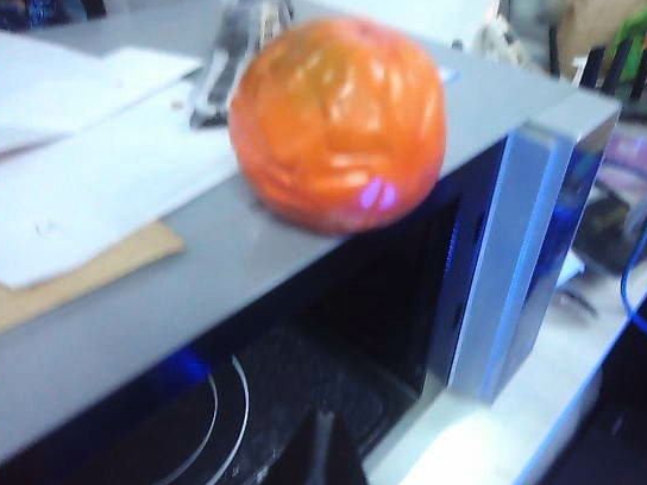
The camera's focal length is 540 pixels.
the orange - width: 7.4cm
